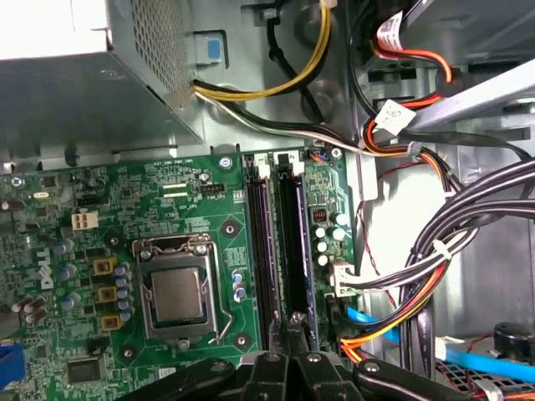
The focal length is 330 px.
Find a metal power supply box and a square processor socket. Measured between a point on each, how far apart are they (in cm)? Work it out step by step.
Metal power supply box: pixel (83, 91), depth ≈ 9.7 cm
Square processor socket: pixel (177, 295), depth ≈ 21.1 cm
Gap in the image plane ≈ 9.1 cm
Depth gap = 21.1 − 9.7 = 11.4 cm
Straight-line distance = √(gap in the image plane² + depth gap²) = √(9.1² + 11.4²) = 14.6 cm
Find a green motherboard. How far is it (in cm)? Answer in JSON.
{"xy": [101, 184], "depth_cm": 21.1}
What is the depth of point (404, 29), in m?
0.162
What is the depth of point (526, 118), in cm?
18.0
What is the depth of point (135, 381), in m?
0.217
